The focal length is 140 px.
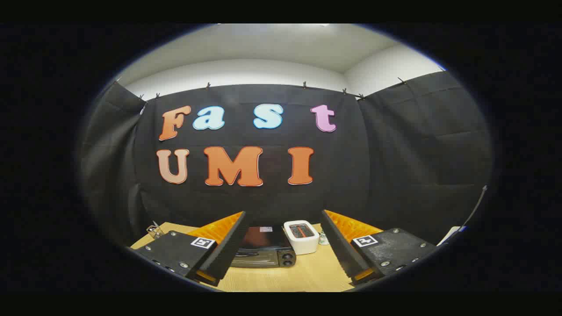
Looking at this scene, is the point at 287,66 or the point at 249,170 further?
the point at 287,66

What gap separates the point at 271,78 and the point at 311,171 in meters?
1.476

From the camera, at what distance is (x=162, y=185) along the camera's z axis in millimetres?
836

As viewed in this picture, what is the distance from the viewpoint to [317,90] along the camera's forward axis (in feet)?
3.496

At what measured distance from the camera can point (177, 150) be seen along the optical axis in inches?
34.30

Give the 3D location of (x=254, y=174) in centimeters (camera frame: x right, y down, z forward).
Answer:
(-20.1, 8.2, 94.7)

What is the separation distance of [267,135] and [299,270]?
93.7 cm

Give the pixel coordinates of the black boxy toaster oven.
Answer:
[264, 248]

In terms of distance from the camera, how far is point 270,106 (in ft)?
3.280

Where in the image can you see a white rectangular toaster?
[301, 236]

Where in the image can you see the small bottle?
(323, 238)

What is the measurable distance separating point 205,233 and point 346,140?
117.0 cm

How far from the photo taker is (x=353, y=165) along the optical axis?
107.7cm

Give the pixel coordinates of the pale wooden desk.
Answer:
[303,276]

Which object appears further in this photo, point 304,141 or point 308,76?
point 308,76

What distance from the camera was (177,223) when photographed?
840 millimetres

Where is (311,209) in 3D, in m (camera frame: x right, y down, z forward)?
(0.202, 0.386, 0.995)

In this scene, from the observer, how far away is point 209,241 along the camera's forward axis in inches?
2.95

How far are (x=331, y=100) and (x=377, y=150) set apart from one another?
25.06 inches

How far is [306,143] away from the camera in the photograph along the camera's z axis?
101.6 centimetres
